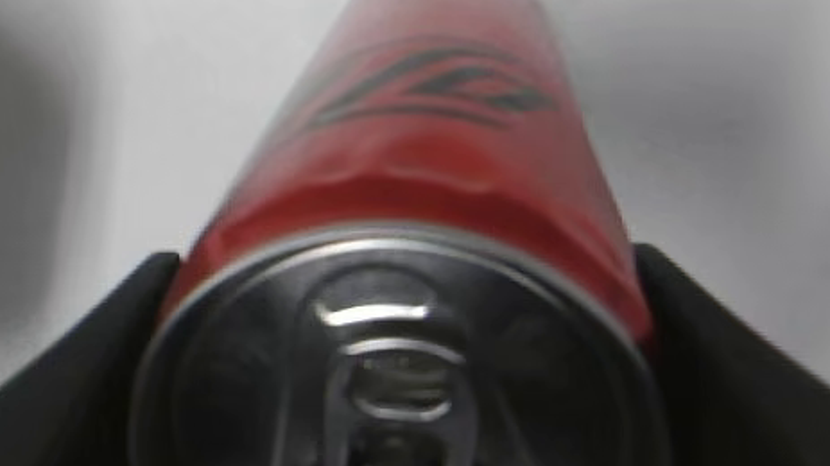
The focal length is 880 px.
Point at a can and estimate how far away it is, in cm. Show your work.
Location: (395, 393)
Opposite edges: (178, 276), (635, 276)
Size in the image = 635 - 178 = 457 px
Real size ≈ 4.8 cm
Depth = focal length × real size / size in the image = 880 × 4.8 / 457 = 9.2 cm
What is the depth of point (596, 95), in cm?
26.8
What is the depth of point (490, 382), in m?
0.09
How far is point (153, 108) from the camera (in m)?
0.27
